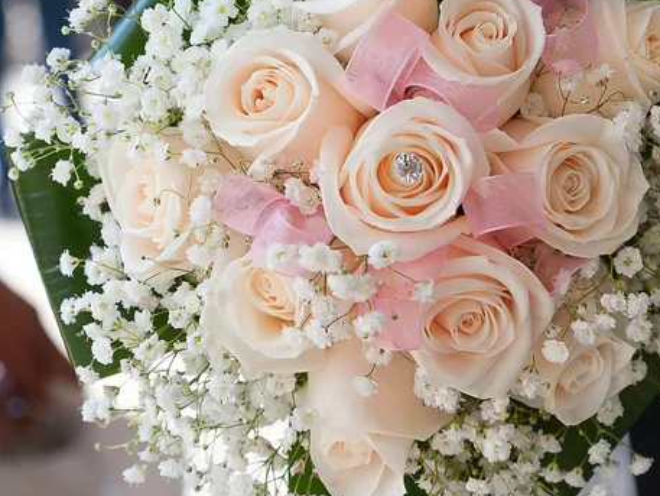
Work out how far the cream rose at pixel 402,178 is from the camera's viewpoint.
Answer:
Approximately 431 millimeters.
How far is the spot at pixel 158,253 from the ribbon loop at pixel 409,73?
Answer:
About 107 millimeters, straight-line.
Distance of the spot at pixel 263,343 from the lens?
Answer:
448 millimeters, roughly.
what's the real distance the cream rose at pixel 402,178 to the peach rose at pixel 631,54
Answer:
Straight line: 96 millimeters.
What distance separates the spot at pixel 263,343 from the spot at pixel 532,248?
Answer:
It's about 95 millimeters.
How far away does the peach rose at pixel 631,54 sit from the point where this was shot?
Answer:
It's about 467 millimeters away.
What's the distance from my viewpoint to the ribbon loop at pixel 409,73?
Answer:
Its depth is about 444 millimeters.
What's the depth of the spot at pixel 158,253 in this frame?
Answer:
I'd estimate 468 millimeters.
